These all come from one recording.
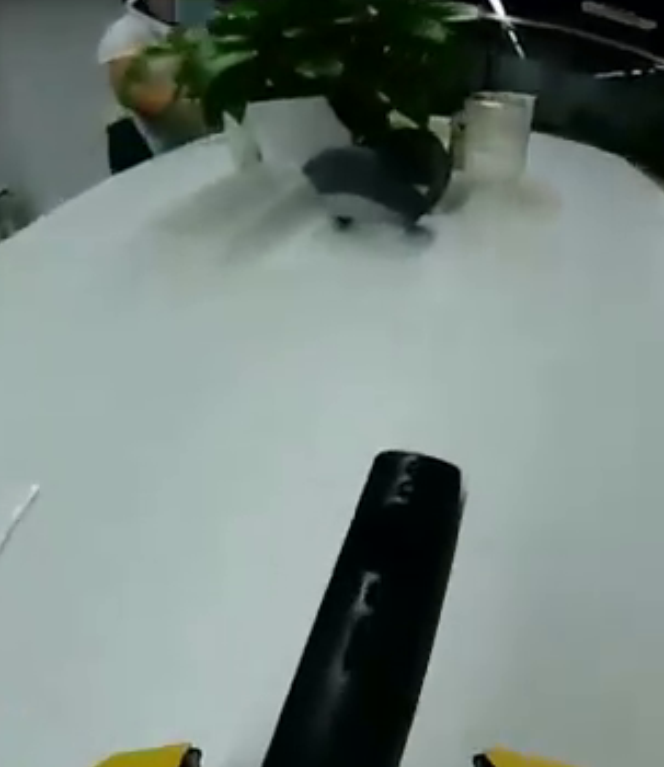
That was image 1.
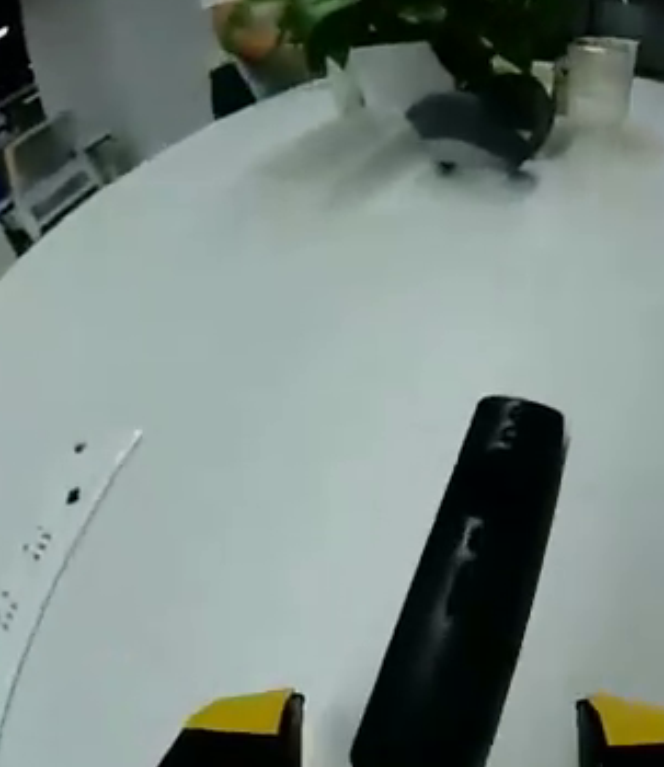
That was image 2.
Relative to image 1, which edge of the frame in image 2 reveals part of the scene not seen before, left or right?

left

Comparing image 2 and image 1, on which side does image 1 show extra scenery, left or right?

right

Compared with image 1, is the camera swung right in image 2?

no

